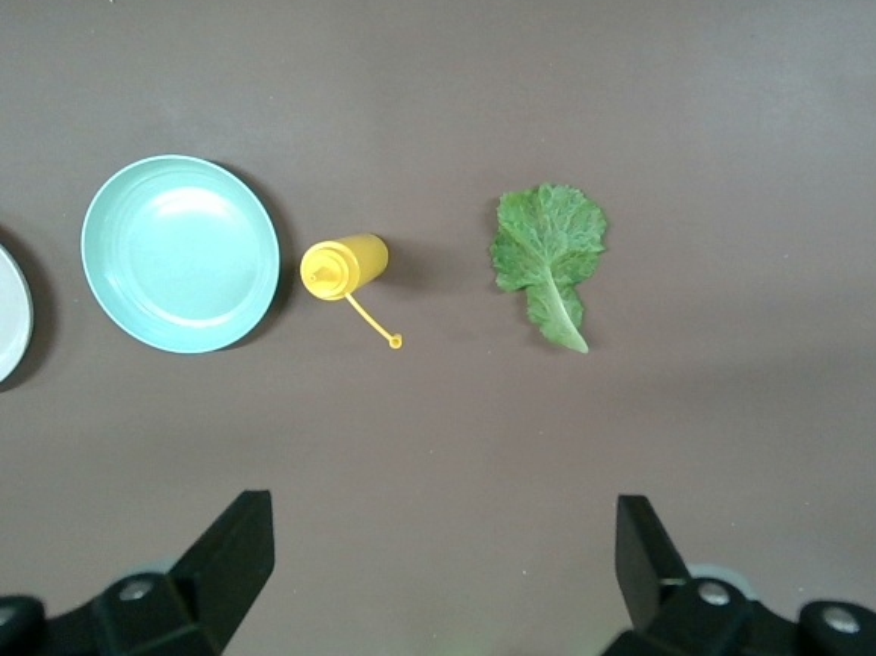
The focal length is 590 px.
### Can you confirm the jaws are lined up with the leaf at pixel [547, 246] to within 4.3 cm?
No.

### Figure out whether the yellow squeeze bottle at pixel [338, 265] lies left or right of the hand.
The answer is left.

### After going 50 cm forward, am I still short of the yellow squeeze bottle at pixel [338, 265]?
No.

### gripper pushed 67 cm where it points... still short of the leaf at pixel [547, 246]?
No.

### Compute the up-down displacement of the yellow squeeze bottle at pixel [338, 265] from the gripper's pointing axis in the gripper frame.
Around 4.8 cm up, I think.

